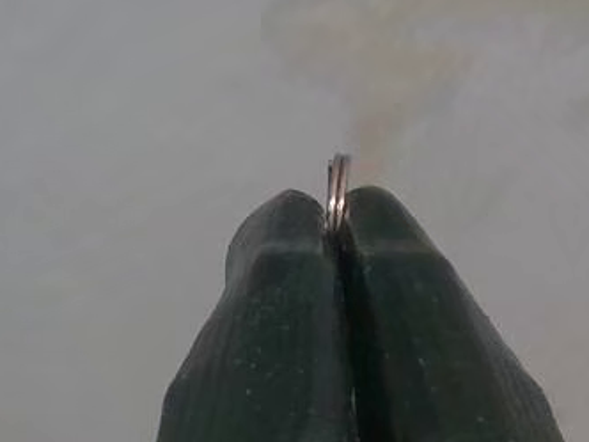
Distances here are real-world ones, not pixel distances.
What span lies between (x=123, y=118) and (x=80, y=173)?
0.110 ft

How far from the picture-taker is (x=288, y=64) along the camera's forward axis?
0.251 m

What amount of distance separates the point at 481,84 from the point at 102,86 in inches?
5.42

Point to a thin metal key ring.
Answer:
(336, 189)

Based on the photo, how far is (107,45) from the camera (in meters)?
0.255

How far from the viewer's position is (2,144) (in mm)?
286

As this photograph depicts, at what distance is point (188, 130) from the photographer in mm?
271

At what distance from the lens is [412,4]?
0.234m

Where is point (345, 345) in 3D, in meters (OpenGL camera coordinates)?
(0.005, -0.012, -0.071)

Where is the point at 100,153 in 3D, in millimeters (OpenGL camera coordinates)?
(-78, 27, -281)

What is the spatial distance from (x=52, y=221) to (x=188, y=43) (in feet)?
0.346

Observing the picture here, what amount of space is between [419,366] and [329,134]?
0.205 metres

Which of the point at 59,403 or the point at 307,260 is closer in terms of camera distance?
the point at 307,260

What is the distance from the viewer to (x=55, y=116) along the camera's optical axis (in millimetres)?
275

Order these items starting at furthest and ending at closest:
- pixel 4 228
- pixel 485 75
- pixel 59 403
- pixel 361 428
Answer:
pixel 59 403
pixel 4 228
pixel 485 75
pixel 361 428

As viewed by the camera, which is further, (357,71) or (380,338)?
(357,71)

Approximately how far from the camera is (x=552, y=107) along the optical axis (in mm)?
247

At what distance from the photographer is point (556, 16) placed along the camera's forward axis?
23.1 centimetres
